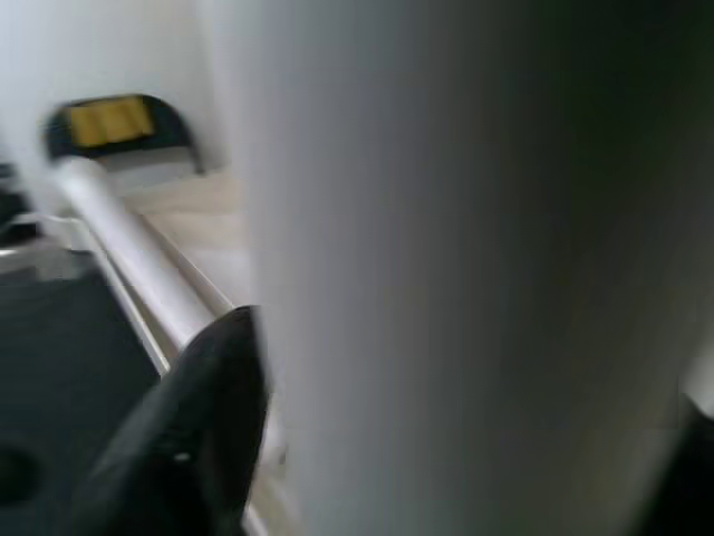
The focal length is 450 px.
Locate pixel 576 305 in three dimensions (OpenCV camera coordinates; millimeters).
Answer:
(31, 6, 63)

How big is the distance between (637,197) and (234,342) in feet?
0.20

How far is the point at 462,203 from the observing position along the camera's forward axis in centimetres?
6.2

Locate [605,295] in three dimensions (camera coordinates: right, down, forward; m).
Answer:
(0.035, 0.005, 0.063)

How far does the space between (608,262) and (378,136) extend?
0.04m

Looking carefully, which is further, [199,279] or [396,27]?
[199,279]

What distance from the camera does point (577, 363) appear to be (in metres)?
0.07

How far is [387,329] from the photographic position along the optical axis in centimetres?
7.2

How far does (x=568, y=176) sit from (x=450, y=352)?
0.03 m

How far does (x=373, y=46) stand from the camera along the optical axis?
66 millimetres

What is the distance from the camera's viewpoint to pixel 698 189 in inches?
2.47

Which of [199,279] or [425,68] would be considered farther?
[199,279]

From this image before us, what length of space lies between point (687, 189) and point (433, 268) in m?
0.04

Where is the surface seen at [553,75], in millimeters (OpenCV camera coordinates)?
(25, -23, 56)

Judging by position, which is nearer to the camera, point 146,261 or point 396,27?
point 396,27

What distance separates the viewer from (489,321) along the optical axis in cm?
6.4

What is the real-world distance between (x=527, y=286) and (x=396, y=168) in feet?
0.08

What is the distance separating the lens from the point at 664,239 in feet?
0.21

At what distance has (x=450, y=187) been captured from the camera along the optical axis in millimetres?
62

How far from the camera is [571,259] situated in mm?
61
